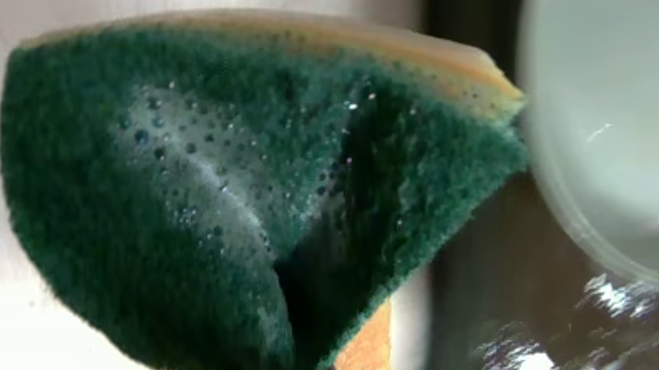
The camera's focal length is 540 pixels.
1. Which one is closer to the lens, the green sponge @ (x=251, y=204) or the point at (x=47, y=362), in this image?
green sponge @ (x=251, y=204)
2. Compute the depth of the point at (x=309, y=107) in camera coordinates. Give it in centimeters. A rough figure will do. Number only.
8
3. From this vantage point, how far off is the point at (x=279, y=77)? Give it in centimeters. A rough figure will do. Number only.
7
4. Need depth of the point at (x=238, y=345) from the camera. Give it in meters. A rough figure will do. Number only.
0.08
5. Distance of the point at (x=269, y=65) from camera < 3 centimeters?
no
